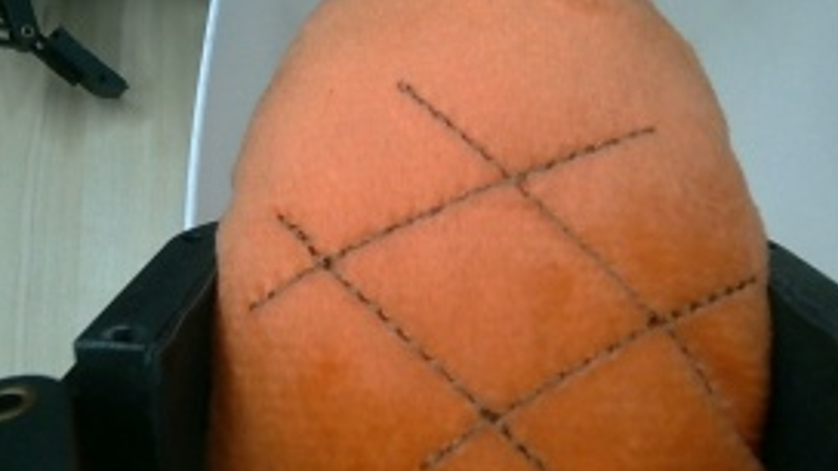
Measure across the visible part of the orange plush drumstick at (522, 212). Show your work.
Actual size ≈ 6.2 cm
Endpoints: (226, 212), (756, 212)
Size in pixels = 756 − 226 = 530 px
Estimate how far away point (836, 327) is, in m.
0.067
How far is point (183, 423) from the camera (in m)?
0.071
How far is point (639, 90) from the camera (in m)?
0.074
